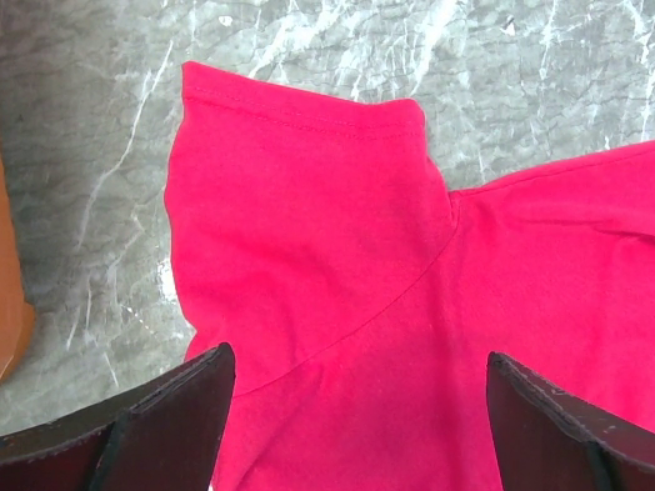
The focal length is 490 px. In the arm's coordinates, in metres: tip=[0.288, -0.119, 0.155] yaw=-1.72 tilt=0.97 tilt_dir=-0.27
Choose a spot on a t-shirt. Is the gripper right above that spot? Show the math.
T-shirt: at (361, 286)
Spot straight below the gripper: (330, 351)
Gap right in the image ~ 0.018 m
Gap up in the image ~ 0.038 m
Image right, in the arm's axes = (cos(yaw), sin(yaw)) = (cos(-1.72), sin(-1.72)) = (-0.149, -0.989)
Image up, in the arm's axes = (-sin(yaw), cos(yaw)) = (0.989, -0.149)
Move = gap right * image right + gap up * image up = 0.018 * (-0.149, -0.989) + 0.038 * (0.989, -0.149) = (0.035, -0.023) m
Target = tip + move = (0.288, -0.119) + (0.035, -0.023) = (0.323, -0.142) m
Distance to move = sqrt(0.035**2 + (-0.023)**2) = 0.042 m
Lined up (within 0.02 m)? 0.042 >= 0.02, so no
